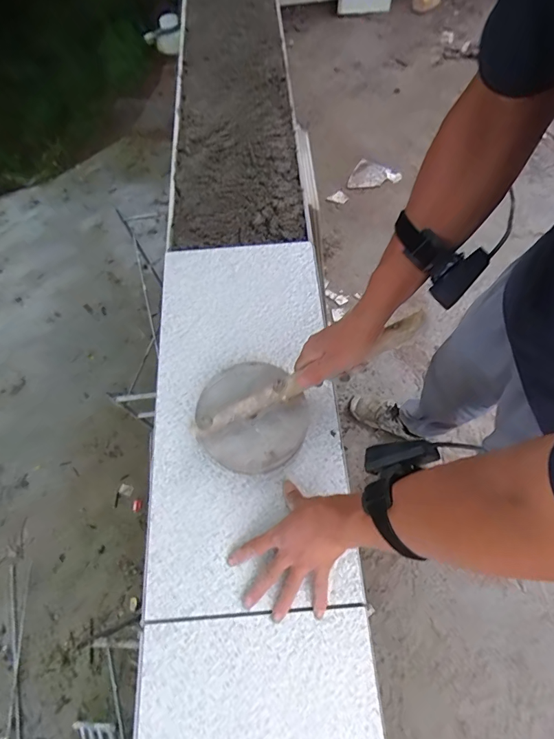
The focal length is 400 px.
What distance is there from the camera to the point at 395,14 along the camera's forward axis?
187.8cm

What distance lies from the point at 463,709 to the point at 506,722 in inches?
3.60

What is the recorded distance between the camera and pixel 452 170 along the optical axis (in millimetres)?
386

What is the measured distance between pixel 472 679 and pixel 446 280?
99.2 cm

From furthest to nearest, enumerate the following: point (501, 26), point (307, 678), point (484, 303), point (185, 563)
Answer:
point (484, 303), point (185, 563), point (307, 678), point (501, 26)

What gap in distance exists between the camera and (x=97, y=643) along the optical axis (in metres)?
1.87

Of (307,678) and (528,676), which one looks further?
(528,676)

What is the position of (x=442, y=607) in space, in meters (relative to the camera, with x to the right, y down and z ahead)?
(0.416, 0.599, 0.993)

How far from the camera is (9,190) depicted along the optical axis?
81.70 inches

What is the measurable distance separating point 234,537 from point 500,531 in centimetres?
38.0

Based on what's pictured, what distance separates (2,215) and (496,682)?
2.84m

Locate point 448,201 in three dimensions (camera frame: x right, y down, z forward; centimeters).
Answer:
(17.4, -17.1, 40.1)

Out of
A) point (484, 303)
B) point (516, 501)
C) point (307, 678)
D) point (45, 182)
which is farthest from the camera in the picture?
point (45, 182)

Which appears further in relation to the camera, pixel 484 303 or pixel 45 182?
pixel 45 182

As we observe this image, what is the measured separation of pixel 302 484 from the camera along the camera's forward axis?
564 millimetres

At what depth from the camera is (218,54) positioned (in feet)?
3.06

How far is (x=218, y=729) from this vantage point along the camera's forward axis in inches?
17.37

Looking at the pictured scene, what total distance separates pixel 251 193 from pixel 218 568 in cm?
67.8

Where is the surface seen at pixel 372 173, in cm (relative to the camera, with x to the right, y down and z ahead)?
(37.9, -77.8, 157.2)

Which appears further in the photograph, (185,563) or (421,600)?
(421,600)

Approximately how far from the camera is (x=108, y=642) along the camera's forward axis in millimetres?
1884

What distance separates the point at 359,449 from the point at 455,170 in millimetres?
916

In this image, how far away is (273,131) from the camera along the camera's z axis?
0.86 m
